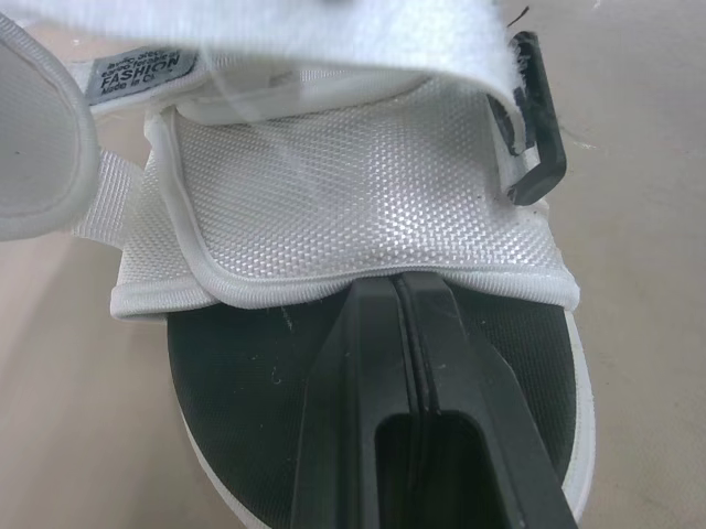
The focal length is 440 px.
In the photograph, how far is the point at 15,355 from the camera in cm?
14.2

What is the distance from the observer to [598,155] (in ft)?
0.46

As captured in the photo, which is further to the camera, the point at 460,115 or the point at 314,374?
the point at 460,115

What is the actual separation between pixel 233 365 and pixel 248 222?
0.03 m

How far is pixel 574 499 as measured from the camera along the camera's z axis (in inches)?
3.36

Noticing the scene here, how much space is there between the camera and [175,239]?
11.2 cm

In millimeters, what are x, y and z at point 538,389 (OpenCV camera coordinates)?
(39, 26, 90)

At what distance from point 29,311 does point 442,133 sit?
6.05 inches

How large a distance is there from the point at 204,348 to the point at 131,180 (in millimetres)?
56

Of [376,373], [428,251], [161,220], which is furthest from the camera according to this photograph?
[161,220]

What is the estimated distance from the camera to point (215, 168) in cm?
11.6

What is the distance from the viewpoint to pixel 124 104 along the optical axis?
0.411ft

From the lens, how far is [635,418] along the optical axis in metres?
0.10

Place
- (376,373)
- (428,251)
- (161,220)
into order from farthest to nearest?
1. (161,220)
2. (428,251)
3. (376,373)

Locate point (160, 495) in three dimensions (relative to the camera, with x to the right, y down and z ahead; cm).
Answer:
(-4.8, 5.7, 10.5)

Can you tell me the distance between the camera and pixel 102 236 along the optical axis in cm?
11.9

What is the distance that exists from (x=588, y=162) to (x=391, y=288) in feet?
0.33

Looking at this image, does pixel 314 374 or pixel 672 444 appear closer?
pixel 314 374

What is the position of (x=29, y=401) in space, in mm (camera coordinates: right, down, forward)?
(-99, 42, 131)

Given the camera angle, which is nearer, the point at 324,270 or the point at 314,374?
the point at 314,374

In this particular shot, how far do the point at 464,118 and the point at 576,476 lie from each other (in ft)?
0.26

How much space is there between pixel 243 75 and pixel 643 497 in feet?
0.44

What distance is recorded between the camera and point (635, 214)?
0.408ft
